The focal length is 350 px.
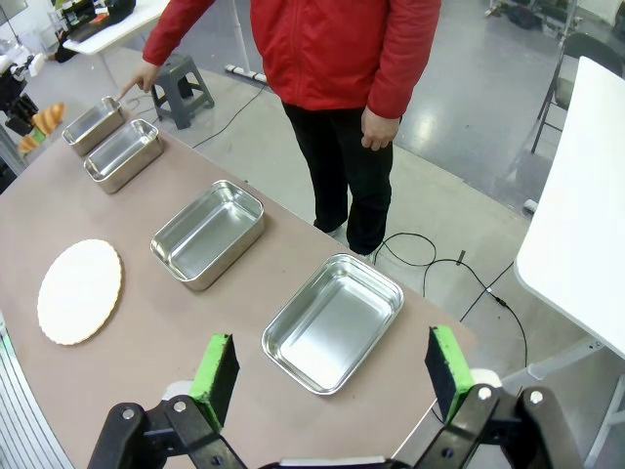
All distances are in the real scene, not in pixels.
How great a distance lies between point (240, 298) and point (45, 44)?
16.358 feet

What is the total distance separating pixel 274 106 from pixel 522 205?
1.664 meters

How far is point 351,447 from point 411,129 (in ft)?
6.343

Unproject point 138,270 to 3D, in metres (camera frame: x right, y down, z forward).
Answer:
(-0.322, 0.053, 0.594)

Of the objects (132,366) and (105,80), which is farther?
(105,80)

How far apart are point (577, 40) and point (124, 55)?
161.53 inches

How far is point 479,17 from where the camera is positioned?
114.09 inches

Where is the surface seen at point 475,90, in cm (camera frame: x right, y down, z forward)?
(115.0, -107.3, 217.5)

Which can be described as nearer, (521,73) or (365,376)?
(365,376)

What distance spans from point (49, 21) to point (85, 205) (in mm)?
4491

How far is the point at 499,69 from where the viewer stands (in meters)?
2.313

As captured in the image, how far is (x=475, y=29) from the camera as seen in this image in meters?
2.716

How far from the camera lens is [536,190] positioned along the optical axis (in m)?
1.676

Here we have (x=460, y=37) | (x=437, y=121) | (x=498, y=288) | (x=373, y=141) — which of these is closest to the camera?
(x=373, y=141)

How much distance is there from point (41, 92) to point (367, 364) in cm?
439.5

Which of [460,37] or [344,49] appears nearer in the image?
[344,49]

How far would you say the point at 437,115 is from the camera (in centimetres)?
205.8

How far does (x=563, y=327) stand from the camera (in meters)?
1.265

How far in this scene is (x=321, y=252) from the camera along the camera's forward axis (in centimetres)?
57.7

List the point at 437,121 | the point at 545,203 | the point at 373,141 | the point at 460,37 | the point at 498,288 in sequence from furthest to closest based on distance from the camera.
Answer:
the point at 460,37
the point at 437,121
the point at 498,288
the point at 373,141
the point at 545,203

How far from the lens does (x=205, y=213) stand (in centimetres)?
61.5

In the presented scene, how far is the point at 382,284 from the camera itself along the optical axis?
0.492 m

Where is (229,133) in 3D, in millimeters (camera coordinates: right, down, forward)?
(-538, -689, 2144)
